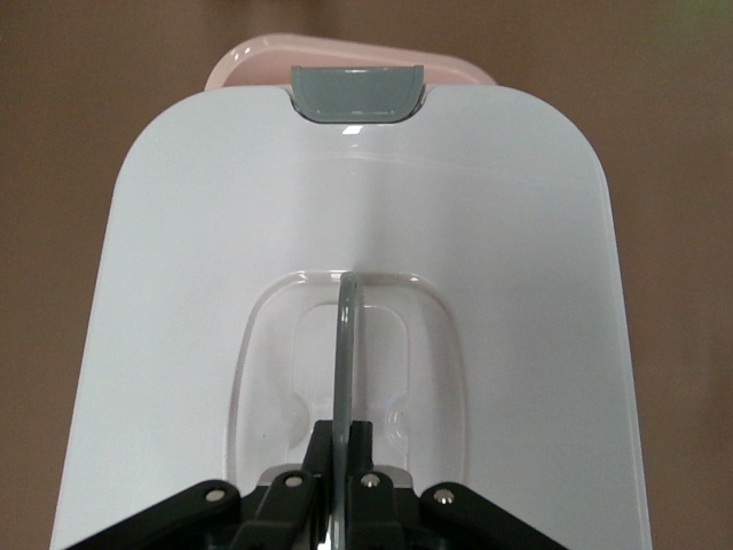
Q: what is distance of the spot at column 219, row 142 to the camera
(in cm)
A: about 21.8 cm
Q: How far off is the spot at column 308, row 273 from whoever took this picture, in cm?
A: about 20.8 cm
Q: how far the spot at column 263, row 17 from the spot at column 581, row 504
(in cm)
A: about 50.6 cm
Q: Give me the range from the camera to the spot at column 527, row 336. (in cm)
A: about 19.6 cm
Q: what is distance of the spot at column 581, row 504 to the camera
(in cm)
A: about 17.4 cm
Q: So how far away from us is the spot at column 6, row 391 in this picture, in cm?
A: about 40.7 cm
